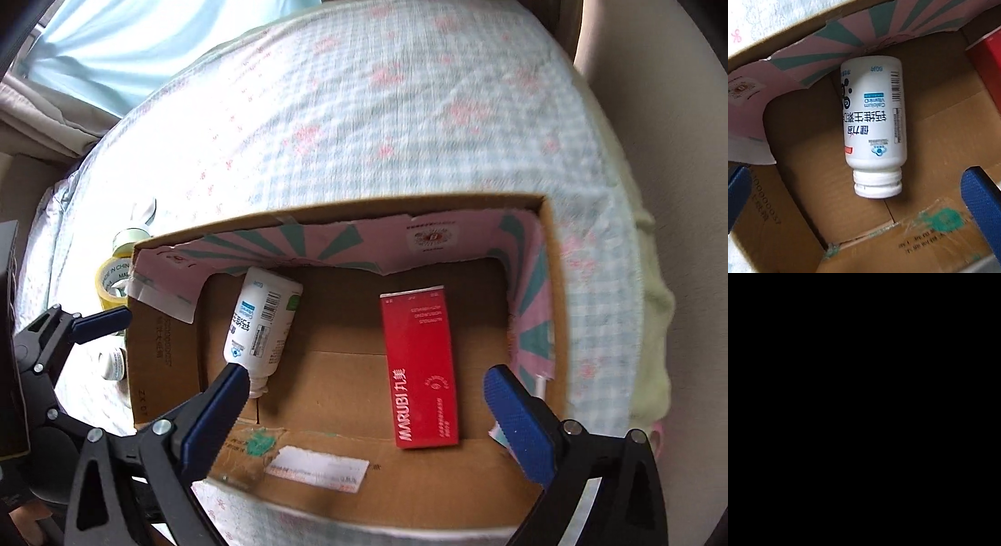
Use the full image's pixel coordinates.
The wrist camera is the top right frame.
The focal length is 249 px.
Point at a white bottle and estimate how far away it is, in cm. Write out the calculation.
Position in the image: (873, 126)
Endpoints: (870, 55), (878, 199)
Apparent size = sqrt((878 - 870)^2 + (199 - 55)^2) = 144 px
Real size ≈ 10.5 cm
Depth = focal length * real size / apparent size = 249 * 10.5 / 144 = 18.2 cm
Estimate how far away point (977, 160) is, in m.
0.205
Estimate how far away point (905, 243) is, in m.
0.159
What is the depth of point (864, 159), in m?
0.168
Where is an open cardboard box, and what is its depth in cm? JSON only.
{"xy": [773, 249], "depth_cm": 14.4}
